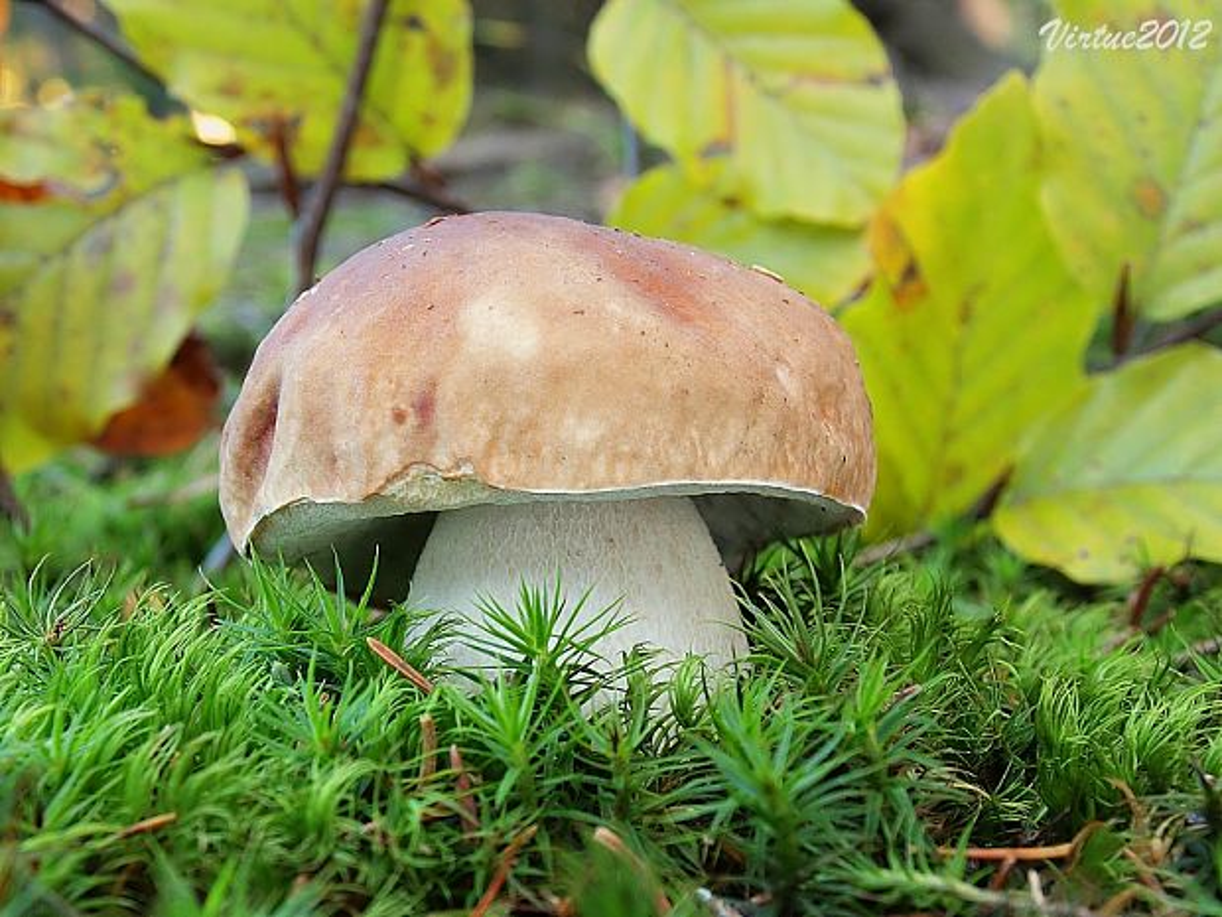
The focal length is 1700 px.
Question: How far does the white mushroom stem at pixel (x=590, y=561) lie from the point of view of this shot?
A: 23 cm
B: 11 cm
Answer: A

Question: Any idea how far the autumn leaf at pixel (x=966, y=316) is from the white mushroom stem at pixel (x=590, y=561)?
A: 2 cm
B: 10 cm
C: 5 cm
Answer: B

Question: Ignore everything else; how wide is the autumn leaf at pixel (x=966, y=316)?
A: 4 cm
B: 3 cm
C: 1 cm
D: 2 cm
Answer: A

Question: what length is the boletus mushroom at pixel (x=546, y=426)
A: 17 cm
B: 4 cm
C: 2 cm
D: 8 cm
Answer: D

Question: Given the boletus mushroom at pixel (x=546, y=426) and the autumn leaf at pixel (x=966, y=316), return the one farther from the camera.
A: the boletus mushroom
B: the autumn leaf
Answer: B

Question: Compute the real length of the twig at pixel (x=1025, y=848).
A: 2 cm
B: 14 cm
C: 7 cm
D: 4 cm
Answer: A

